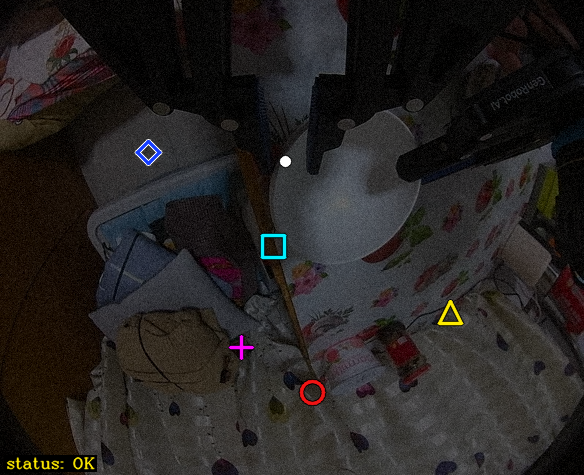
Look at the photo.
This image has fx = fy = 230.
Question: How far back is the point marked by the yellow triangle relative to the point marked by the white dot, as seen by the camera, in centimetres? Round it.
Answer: About 39 centimeters.

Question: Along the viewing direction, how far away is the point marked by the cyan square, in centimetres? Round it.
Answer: The camera is 21 centimeters from the point marked by the cyan square.

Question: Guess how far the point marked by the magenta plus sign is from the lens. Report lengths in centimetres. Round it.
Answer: Looks like 54 centimeters.

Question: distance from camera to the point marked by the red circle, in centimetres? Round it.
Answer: About 38 centimeters from the camera.

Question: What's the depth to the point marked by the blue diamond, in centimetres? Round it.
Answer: It's 70 centimeters away.

